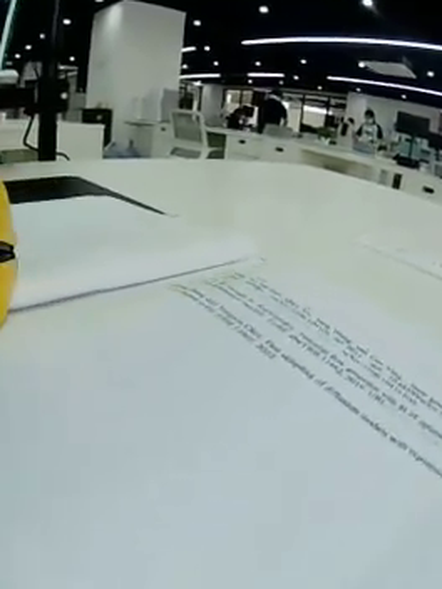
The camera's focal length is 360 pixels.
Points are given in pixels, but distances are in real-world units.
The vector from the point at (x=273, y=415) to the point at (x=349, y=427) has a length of 2.1 centimeters.
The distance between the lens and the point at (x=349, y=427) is 8.5 centimeters.
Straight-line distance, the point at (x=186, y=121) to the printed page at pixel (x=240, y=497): 329.9 centimeters.
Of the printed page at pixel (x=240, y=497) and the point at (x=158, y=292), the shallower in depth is the printed page at pixel (x=240, y=497).
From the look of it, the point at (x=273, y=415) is 8.7 centimeters from the camera.
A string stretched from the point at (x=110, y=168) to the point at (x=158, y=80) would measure 400.3 centimeters.
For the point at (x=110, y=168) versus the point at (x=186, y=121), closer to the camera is the point at (x=110, y=168).
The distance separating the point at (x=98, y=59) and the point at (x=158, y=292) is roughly 468.2 centimeters.
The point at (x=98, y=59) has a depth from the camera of 350.2 centimeters.
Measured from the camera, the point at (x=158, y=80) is 364.4 centimeters away.
